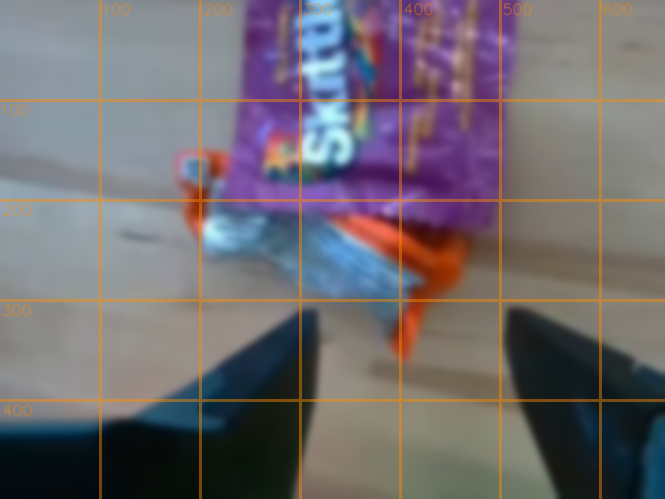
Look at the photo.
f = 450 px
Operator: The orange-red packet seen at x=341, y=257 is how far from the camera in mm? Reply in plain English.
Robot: The orange-red packet seen at x=341, y=257 has a depth from the camera of 114mm.
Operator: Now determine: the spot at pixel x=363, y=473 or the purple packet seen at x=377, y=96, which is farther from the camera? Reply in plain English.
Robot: Measured from the camera, the farther of the spot at pixel x=363, y=473 and the purple packet seen at x=377, y=96 is the spot at pixel x=363, y=473.
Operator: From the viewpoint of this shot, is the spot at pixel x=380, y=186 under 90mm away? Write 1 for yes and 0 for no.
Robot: 0
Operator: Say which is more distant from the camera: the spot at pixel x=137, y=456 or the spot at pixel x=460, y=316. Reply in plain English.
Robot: Between the spot at pixel x=460, y=316 and the spot at pixel x=137, y=456, the one that lies farther from the camera is the spot at pixel x=460, y=316.
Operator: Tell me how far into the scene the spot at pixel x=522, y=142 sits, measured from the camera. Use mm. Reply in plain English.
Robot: The distance between the camera and the spot at pixel x=522, y=142 comes out to 112mm.
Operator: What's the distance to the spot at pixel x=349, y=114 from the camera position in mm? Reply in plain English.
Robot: Relative to the camera, the spot at pixel x=349, y=114 sits at a depth of 116mm.
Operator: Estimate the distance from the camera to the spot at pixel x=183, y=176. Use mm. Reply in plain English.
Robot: Looking through the camera, the spot at pixel x=183, y=176 is about 133mm away.
